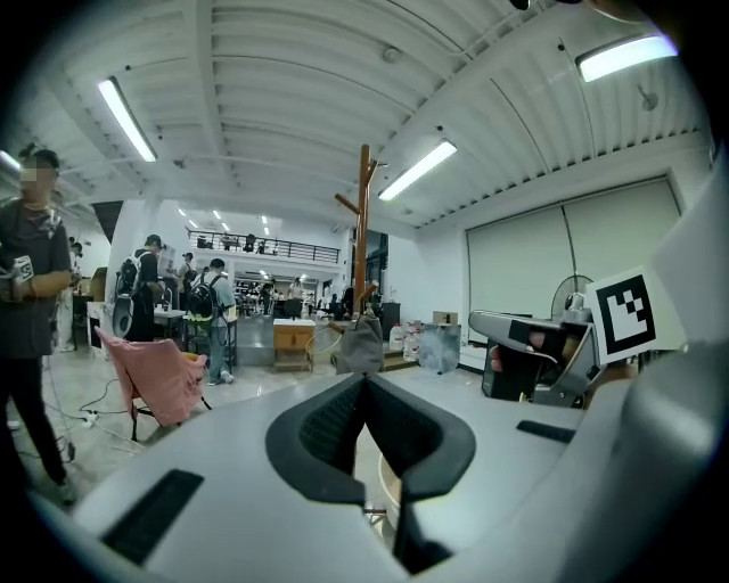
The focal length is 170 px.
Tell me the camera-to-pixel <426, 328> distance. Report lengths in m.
3.24 metres
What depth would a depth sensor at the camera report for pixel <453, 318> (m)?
3.26 metres
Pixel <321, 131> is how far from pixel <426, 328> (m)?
3.59 metres
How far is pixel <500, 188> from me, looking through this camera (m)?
2.30 metres
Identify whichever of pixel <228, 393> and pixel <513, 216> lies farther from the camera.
pixel <513, 216>
